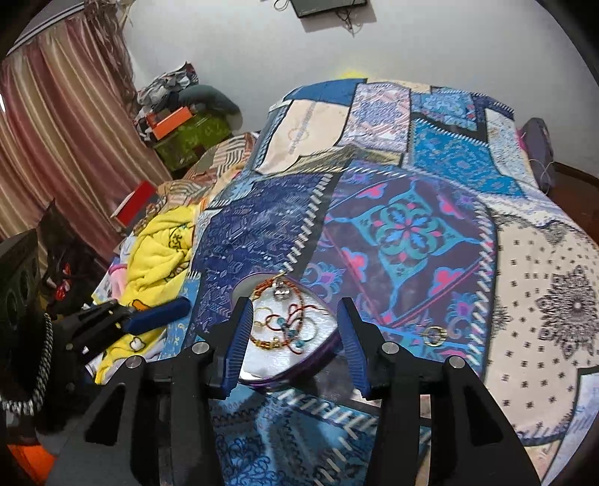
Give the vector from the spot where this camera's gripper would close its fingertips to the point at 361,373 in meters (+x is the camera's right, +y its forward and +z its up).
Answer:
(0.024, -0.059, -0.008)

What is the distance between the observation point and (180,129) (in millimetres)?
1252

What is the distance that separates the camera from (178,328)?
27.7 cm

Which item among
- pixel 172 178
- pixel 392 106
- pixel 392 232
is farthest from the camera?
pixel 172 178

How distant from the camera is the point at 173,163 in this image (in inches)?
60.30

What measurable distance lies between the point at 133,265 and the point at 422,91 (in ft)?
3.049

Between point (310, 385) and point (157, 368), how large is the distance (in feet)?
0.440

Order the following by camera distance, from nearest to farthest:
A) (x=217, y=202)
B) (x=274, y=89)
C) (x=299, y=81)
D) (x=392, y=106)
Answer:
(x=217, y=202), (x=392, y=106), (x=299, y=81), (x=274, y=89)

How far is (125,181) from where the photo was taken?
1.408 meters

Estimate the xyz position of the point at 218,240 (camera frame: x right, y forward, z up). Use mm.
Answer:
(-98, 299, 9)

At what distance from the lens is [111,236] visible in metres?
1.333

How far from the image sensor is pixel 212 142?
148.0 centimetres

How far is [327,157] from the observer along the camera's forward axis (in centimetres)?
42.2

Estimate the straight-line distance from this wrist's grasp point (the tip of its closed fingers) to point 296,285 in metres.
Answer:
0.067

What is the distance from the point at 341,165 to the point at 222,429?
34.5 centimetres

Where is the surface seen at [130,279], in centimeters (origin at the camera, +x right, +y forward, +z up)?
(-40.7, 47.5, -8.0)

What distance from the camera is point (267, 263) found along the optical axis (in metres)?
0.252

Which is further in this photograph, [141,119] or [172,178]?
[172,178]

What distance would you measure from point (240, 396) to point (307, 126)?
0.588 metres

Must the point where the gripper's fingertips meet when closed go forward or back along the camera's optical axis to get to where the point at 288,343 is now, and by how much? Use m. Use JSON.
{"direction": "forward", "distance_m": 0.042}

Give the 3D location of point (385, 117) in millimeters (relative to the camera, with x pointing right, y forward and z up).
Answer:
(241, 494, 335)

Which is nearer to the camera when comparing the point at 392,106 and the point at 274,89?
the point at 392,106

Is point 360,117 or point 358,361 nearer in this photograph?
point 358,361

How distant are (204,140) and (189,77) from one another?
53.6 cm

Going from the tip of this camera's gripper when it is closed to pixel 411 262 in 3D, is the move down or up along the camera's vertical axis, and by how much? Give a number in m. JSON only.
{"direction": "up", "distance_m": 0.022}

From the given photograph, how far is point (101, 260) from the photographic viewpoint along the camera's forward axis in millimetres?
1272

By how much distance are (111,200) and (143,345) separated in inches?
61.48
